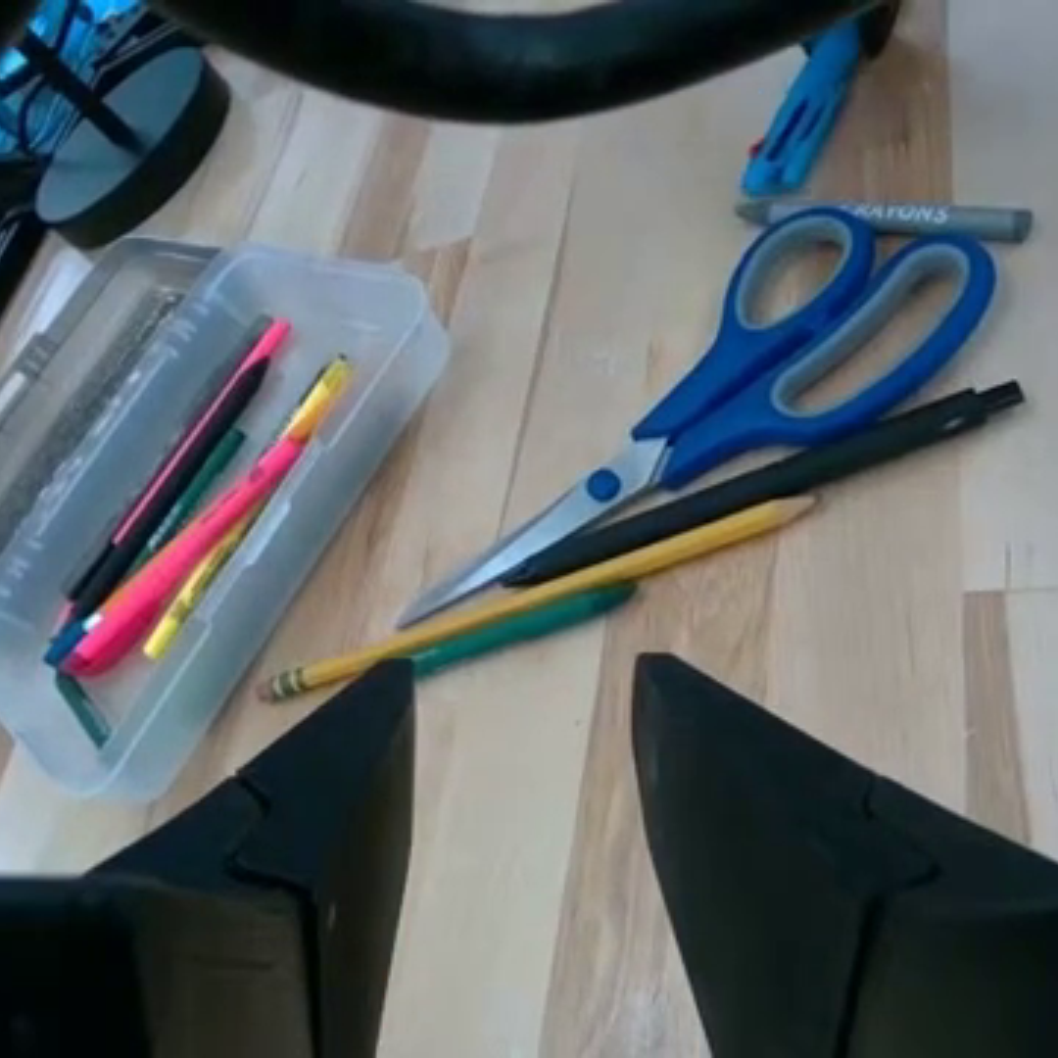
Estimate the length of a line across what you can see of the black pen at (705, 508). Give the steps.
Real size ≈ 14.4 cm
Endpoints: (504, 584), (1019, 391)
Size in the image = √((1019 - 504)² + (584 - 391)²) = 550 px
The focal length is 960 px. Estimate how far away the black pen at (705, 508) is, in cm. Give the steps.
Depth = focal length × real size / size in the image = 960 × 14.4 / 550 = 25.1 cm
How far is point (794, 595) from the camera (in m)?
0.243
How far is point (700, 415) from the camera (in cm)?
27.6
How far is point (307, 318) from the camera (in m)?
0.415
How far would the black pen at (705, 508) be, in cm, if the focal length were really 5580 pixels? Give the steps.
Depth = focal length × real size / size in the image = 5580 × 14.4 / 550 = 146.1 cm
